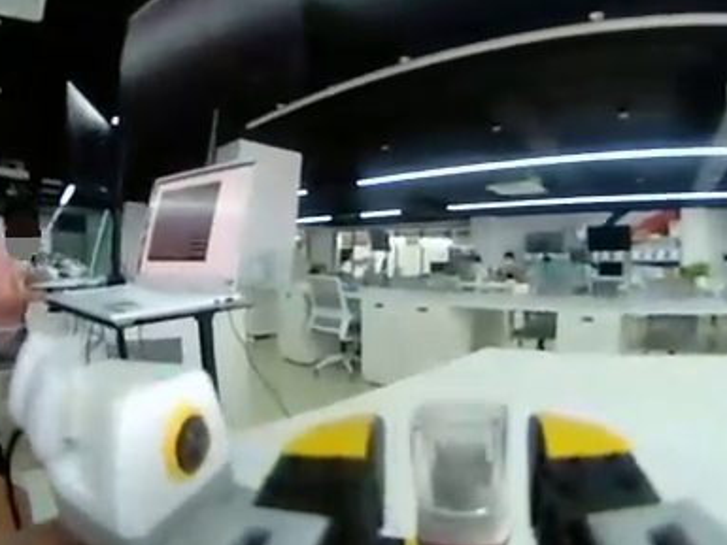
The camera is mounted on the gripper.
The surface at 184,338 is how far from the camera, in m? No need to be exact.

1.80 meters

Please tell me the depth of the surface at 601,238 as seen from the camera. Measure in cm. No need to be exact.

426 centimeters

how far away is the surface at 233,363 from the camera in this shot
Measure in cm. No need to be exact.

195 centimeters

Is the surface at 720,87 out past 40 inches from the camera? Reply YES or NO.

YES

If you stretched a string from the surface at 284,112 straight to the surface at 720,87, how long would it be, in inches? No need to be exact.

173 inches

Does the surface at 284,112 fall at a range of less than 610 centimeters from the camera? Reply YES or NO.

YES

